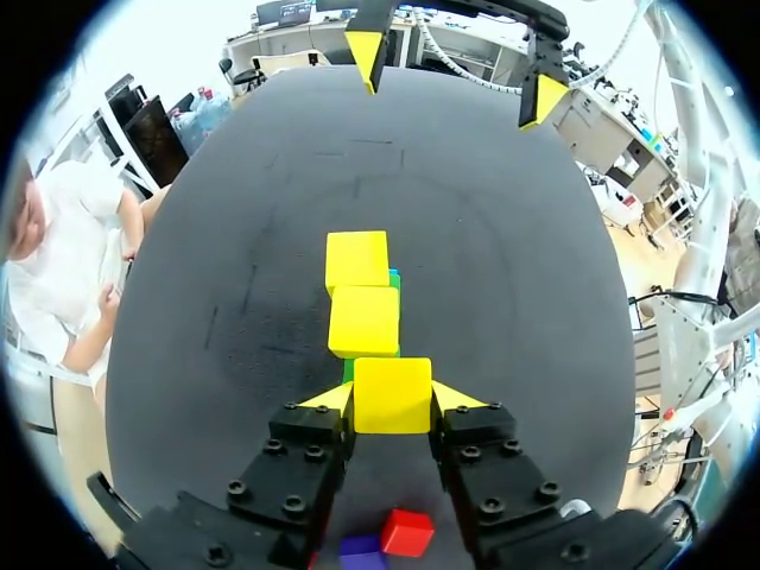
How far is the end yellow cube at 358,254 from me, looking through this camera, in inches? Close to 4.8 in.
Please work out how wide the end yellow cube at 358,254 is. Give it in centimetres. Around 3.1 cm, I'd say.
